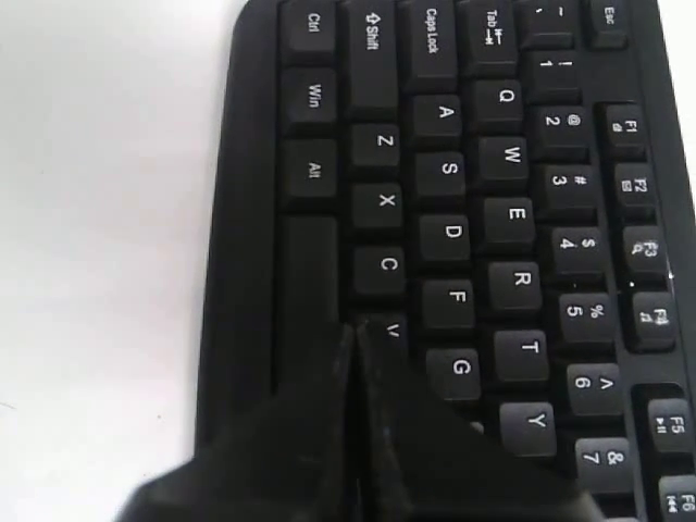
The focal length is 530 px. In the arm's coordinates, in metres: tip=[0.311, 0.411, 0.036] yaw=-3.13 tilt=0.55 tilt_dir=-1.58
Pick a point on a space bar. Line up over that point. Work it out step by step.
Space bar: pixel (310, 294)
Where the gripper would land: (349, 382)
Error right in the picture ≈ -0.011 m
Error up in the picture ≈ 0.023 m
Picture right, in the arm's axes = (cos(yaw), sin(yaw)) = (cos(-3.13), sin(-3.13)) = (-1.000, -0.012)
Picture up, in the arm's axes = (-sin(yaw), cos(yaw)) = (0.012, -1.000)
Move = error right × picture right + error up × picture up = -0.011 × (-1.000, -0.012) + 0.023 × (0.012, -1.000) = (0.011, -0.023) m
Target = tip + move = (0.311, 0.411) + (0.011, -0.023) = (0.322, 0.388) m
Distance to move = √(0.011² + (-0.023)²) = 0.025 m
Lined up already (within 0.02 m)? 0.025 ≥ 0.02, so no
